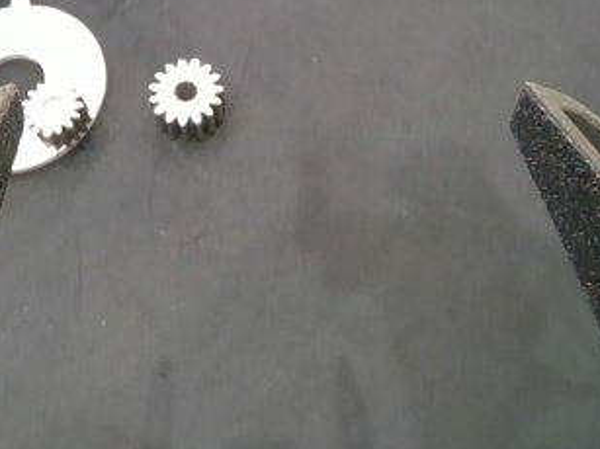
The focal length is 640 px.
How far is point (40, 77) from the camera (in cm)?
48.3
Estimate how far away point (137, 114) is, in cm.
46.4
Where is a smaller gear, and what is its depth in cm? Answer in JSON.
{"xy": [55, 110], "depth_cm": 44.4}
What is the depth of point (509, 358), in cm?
37.7
